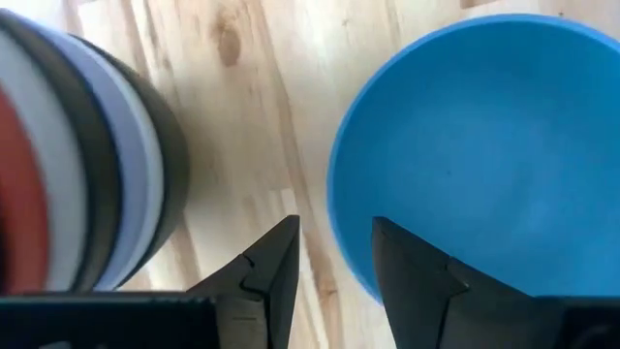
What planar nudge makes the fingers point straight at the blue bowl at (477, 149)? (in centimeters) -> That's 9.5 centimeters right and 0.4 centimeters up.
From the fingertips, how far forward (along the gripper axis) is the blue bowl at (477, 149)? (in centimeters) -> Looks like 9.7 centimeters.
